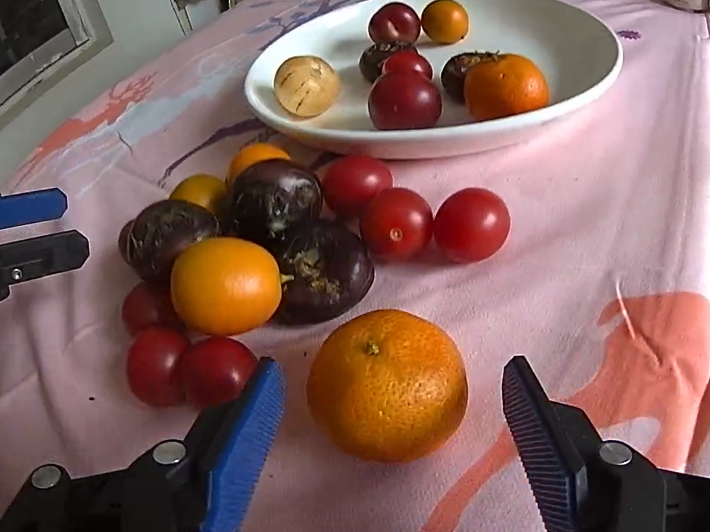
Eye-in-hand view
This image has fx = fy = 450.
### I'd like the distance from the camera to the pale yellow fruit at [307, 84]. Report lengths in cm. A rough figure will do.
The pale yellow fruit at [307, 84] sits about 24 centimetres away.

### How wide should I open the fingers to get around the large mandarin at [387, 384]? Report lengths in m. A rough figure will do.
0.04 metres wide.

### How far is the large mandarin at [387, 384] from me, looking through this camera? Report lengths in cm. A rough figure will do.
Close to 11 centimetres.

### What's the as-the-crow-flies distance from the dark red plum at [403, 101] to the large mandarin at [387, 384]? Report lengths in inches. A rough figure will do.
Straight line: 6 inches.

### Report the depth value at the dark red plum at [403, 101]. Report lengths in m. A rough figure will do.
Roughly 0.22 metres from the viewpoint.

